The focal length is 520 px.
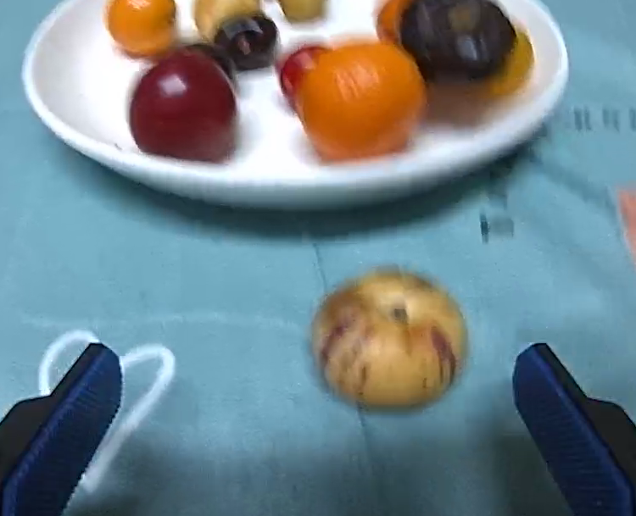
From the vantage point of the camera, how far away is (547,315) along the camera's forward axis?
15.5 centimetres

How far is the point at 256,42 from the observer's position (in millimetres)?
216

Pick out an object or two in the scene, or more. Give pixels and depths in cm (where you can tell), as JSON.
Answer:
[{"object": "dark fruit", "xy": [456, 36], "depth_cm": 16.7}, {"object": "plate", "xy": [79, 123]}, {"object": "yellow apple", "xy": [388, 339], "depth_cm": 12.4}]

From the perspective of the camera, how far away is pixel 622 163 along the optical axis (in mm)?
201

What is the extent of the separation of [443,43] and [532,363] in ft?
0.383

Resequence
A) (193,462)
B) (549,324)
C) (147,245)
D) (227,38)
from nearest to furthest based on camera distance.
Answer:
(193,462)
(549,324)
(147,245)
(227,38)

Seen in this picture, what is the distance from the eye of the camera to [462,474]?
125 millimetres

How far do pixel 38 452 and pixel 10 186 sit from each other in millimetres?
152

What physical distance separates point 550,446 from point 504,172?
5.03 inches

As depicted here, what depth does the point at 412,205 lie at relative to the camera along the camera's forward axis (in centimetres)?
18.4

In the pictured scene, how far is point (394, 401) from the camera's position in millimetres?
126

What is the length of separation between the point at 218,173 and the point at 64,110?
0.305 feet

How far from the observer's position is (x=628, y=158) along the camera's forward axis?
0.203 m

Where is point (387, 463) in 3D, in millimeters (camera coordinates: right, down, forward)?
(18, 54, 129)

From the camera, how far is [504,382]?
141 millimetres

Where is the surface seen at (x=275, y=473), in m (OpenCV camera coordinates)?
(-0.011, 0.056, 0.128)

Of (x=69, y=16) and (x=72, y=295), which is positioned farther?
(x=69, y=16)

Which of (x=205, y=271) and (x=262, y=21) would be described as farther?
(x=262, y=21)
